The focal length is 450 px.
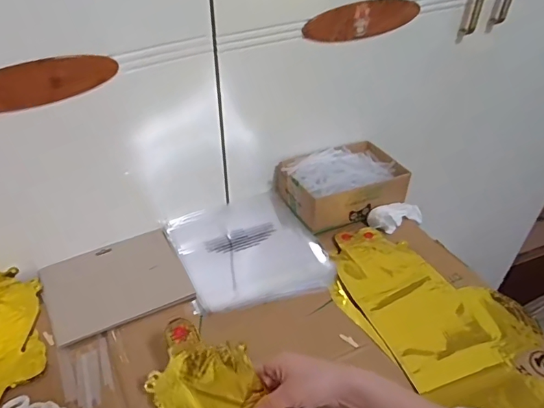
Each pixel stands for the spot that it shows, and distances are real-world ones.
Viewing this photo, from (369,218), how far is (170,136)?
0.349 m

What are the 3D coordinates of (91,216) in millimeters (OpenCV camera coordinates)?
(-286, 23, 695)

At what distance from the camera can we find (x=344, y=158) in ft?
2.519

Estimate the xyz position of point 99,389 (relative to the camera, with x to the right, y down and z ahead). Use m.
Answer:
(-0.210, 0.227, 0.509)

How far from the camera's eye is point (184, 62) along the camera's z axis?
0.657 metres

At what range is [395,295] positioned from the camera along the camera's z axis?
24.99 inches

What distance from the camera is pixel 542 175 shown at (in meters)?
1.399

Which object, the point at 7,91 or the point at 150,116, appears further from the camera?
the point at 150,116

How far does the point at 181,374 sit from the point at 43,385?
184 mm

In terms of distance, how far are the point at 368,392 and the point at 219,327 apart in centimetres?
25.3

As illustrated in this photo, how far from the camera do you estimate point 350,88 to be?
1.592m

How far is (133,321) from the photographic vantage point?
0.584m

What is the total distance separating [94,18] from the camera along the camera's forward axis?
647mm

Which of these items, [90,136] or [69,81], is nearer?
[69,81]

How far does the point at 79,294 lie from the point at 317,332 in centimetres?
35.1

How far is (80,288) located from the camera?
642mm

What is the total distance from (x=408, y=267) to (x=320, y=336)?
7.05 inches

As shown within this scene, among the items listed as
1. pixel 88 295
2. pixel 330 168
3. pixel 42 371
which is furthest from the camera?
pixel 330 168

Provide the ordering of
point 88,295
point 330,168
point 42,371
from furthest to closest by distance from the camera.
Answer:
point 330,168 > point 88,295 > point 42,371

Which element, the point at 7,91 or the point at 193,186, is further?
the point at 193,186

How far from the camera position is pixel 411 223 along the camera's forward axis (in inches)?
29.91

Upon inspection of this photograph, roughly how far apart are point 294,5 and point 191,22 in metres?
0.142

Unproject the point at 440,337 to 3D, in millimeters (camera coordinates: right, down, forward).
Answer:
(222, 180, 590)
